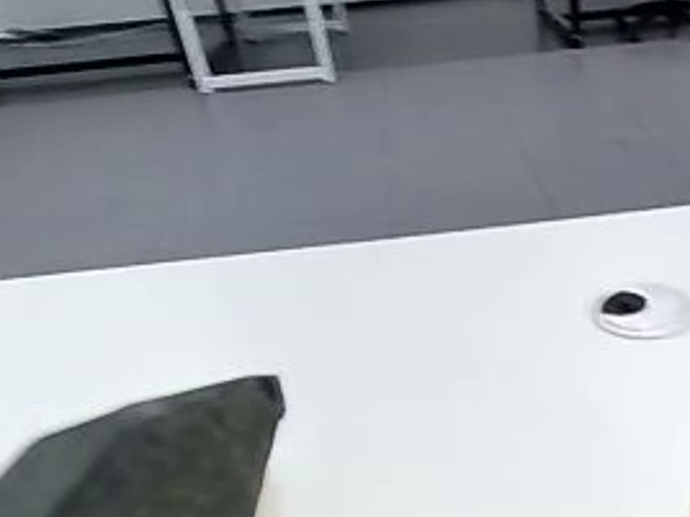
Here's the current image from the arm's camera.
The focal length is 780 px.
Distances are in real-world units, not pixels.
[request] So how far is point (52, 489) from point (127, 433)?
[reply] 0.9 cm.
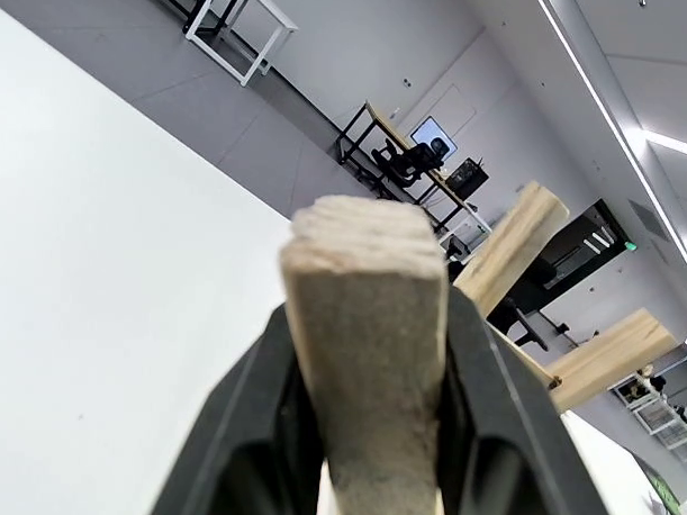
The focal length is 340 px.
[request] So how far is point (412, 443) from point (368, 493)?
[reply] 1.8 cm.
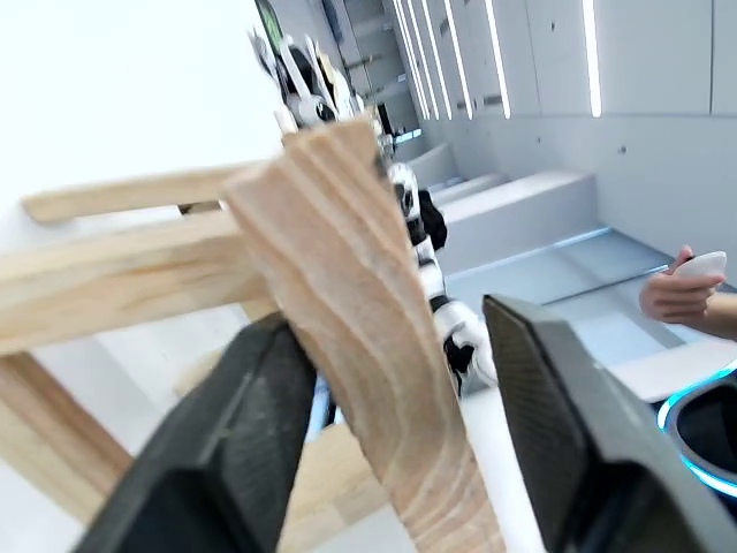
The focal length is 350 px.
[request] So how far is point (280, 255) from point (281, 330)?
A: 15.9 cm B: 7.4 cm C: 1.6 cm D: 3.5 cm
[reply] C: 1.6 cm
